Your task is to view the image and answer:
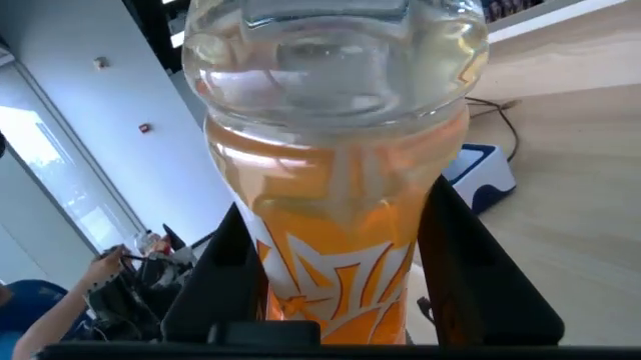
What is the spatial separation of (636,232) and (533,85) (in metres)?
0.508

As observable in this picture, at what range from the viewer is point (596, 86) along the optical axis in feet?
1.797

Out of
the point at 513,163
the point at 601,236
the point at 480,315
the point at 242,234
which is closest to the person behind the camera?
the point at 480,315

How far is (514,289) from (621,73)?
69.5cm

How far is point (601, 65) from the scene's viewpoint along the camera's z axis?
0.565 metres

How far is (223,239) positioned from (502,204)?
1.375 ft

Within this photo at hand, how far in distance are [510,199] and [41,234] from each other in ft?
6.915

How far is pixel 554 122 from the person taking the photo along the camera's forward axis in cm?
52.2

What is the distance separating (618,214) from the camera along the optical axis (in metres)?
0.313

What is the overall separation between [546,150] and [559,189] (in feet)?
0.348

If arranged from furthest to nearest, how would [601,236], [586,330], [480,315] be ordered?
1. [601,236]
2. [586,330]
3. [480,315]

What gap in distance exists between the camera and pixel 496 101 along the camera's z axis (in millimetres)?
726

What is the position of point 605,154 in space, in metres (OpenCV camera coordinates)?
(0.351, -0.035, 0.395)

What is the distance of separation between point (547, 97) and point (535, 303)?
0.687m

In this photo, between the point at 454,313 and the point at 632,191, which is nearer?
the point at 454,313

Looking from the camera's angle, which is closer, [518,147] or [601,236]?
[601,236]

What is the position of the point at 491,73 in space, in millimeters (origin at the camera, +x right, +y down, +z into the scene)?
(421, -265, 785)

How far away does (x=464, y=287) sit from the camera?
75mm

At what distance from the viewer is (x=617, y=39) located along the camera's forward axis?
0.526m

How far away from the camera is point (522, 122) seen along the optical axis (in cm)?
57.4

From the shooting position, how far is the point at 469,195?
423 millimetres

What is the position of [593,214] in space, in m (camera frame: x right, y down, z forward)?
(0.280, 0.031, 0.329)

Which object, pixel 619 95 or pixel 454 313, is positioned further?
pixel 619 95
